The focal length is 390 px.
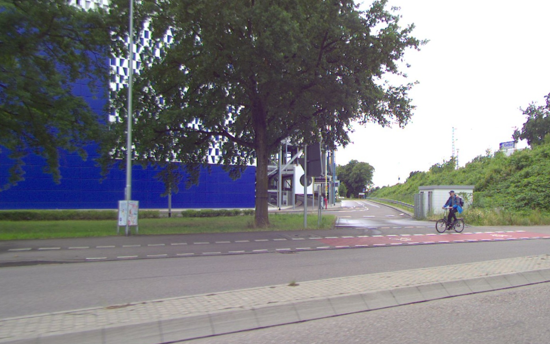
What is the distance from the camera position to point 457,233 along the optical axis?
16.1 meters

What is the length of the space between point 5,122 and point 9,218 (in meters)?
6.14

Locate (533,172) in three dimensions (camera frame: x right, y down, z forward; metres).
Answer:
(20.18, 0.01, 29.19)

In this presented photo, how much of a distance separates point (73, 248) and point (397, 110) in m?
16.1

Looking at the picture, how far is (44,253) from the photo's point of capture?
10.5m

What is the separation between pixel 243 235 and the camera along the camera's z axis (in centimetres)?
1439

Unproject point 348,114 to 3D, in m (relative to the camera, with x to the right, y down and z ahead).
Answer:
(3.72, -2.77, 19.81)

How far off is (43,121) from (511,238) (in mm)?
21260

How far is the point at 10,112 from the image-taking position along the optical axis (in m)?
20.2

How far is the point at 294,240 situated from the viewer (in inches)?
529

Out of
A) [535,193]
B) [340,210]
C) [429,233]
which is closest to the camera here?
[429,233]

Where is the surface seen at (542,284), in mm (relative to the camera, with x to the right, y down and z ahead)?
(4457, 1792, 6130)

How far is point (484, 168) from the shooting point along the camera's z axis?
1557 inches

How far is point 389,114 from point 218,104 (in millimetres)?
10268

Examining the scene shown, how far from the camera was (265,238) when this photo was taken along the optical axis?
45.2ft

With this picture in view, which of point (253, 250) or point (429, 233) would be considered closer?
point (253, 250)

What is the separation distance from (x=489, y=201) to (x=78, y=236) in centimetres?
2638

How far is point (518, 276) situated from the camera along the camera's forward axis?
251 inches

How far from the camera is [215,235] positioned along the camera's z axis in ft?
47.5

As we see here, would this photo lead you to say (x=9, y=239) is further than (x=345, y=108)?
No

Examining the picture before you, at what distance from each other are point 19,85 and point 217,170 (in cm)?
2697

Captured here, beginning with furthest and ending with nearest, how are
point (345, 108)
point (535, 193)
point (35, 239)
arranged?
1. point (535, 193)
2. point (345, 108)
3. point (35, 239)

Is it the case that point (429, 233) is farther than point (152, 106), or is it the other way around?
point (152, 106)
